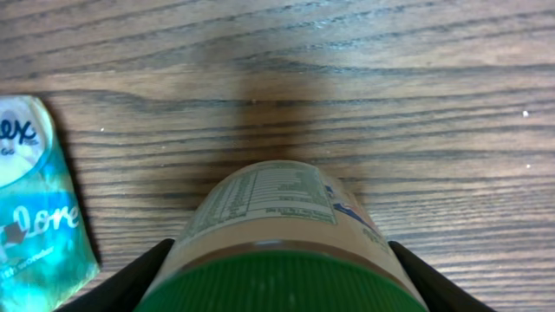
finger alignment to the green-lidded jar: 0.2 centimetres to the right; 2.9 centimetres up
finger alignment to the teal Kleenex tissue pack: 7.7 centimetres to the left; 0.3 centimetres down
